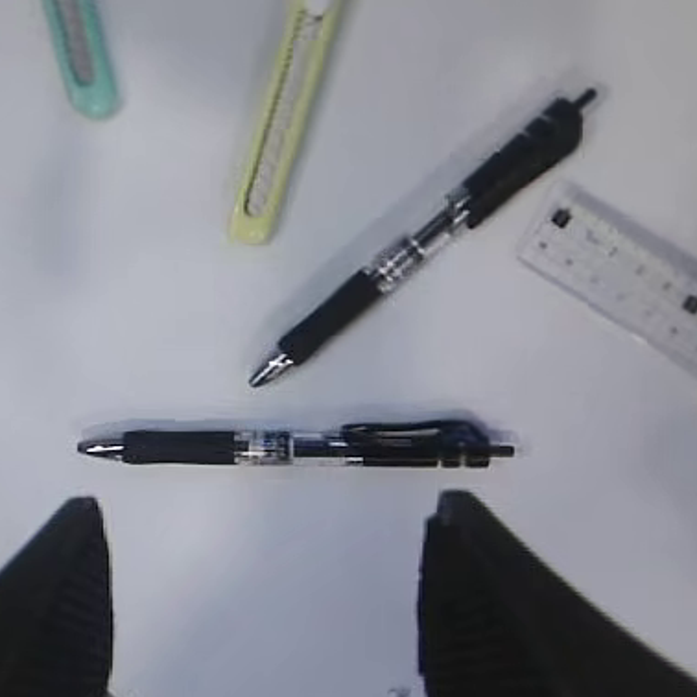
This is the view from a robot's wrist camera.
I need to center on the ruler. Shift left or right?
right
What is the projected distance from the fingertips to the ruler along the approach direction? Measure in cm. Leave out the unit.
17.7
